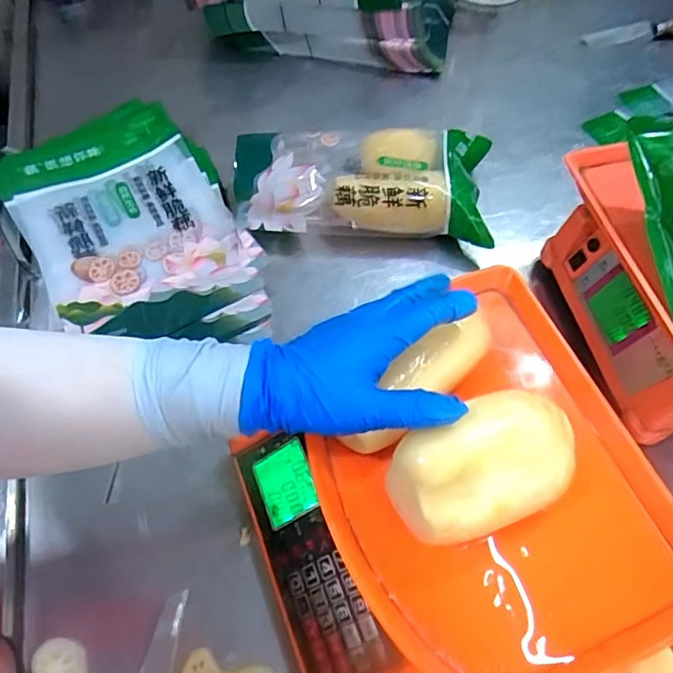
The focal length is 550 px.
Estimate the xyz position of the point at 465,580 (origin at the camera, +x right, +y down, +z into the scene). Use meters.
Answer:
(0.084, 0.160, 0.359)

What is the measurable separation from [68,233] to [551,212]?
1.859 ft

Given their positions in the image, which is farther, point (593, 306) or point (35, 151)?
point (35, 151)

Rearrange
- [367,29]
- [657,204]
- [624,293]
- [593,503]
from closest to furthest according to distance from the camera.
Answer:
[593,503] < [657,204] < [624,293] < [367,29]

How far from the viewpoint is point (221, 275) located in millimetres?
580

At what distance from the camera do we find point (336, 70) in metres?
0.812

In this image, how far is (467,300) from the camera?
0.373m

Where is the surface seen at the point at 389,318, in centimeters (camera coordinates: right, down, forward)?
(3.5, -1.2, 36.0)

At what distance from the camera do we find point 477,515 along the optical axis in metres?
0.330

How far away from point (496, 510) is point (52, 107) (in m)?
1.175

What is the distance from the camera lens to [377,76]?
31.53 inches

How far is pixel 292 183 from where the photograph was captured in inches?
24.02

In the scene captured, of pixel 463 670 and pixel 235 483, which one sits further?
pixel 235 483

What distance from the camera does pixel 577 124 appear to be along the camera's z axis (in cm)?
76.2

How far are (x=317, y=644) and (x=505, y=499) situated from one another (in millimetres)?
190

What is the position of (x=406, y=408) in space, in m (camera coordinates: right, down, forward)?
(0.041, 0.043, 0.323)

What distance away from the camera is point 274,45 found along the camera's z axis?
80.3 cm

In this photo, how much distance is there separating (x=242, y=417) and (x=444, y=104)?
806mm

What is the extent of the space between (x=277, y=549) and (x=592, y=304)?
0.385 meters

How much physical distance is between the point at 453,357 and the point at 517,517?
0.115 meters

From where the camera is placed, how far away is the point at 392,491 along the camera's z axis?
338 mm

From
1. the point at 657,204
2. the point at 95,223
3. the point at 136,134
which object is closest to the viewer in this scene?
the point at 657,204

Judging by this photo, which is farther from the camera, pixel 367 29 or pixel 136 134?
pixel 367 29
